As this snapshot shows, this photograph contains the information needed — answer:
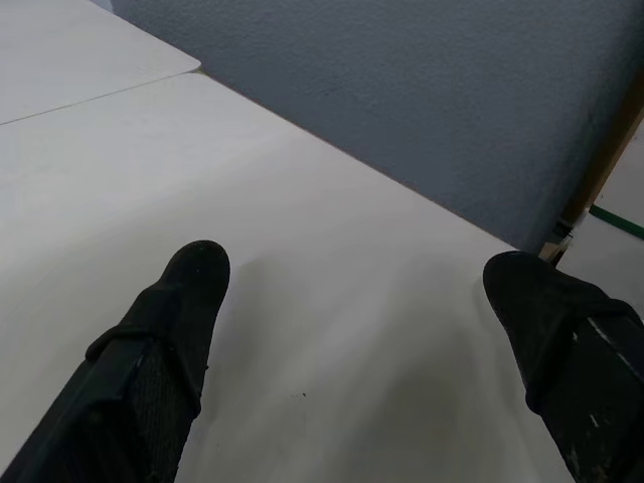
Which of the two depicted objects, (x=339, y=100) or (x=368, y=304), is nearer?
(x=368, y=304)

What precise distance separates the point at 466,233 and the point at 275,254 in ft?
0.234

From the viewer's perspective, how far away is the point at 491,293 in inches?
3.78

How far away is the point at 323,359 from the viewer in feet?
0.354

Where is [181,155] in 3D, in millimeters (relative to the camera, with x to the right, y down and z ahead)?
(-65, -41, 189)

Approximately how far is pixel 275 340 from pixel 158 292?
4.4 centimetres

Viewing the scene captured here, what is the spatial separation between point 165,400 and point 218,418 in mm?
35

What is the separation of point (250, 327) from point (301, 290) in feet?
0.067

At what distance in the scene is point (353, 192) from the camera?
16.8cm

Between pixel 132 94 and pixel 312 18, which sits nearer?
pixel 132 94

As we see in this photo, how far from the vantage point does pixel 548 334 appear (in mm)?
72

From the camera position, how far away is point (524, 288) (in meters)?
0.085

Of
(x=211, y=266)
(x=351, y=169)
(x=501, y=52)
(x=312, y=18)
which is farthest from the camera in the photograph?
(x=312, y=18)

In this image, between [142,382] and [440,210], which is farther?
[440,210]

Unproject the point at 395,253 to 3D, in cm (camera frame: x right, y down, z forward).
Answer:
(2.7, 0.4, 13.9)

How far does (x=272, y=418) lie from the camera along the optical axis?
96mm

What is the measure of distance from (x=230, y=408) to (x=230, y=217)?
7.6 centimetres

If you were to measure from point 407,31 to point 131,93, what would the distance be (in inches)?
9.37

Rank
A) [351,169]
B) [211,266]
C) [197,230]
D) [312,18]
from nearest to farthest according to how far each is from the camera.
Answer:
1. [211,266]
2. [197,230]
3. [351,169]
4. [312,18]

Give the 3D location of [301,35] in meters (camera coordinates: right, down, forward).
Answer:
(-0.016, -0.206, 0.397)

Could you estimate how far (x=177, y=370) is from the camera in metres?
0.069

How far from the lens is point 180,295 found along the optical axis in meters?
0.076

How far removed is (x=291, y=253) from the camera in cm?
13.9
